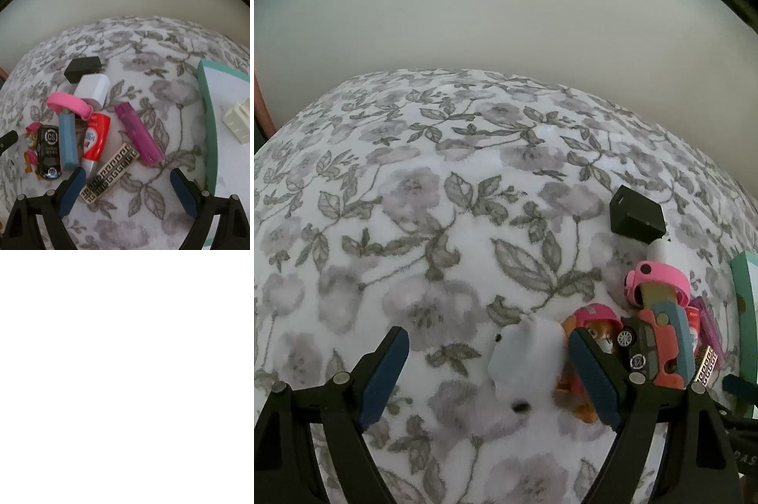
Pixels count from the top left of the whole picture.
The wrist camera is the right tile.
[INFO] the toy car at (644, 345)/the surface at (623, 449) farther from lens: The toy car at (644, 345).
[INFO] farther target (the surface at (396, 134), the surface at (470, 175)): The surface at (396, 134).
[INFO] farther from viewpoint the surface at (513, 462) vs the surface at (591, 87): The surface at (591, 87).
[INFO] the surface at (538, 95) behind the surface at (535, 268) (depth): 16.3 cm.
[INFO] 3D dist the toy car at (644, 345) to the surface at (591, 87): 49.0 cm.
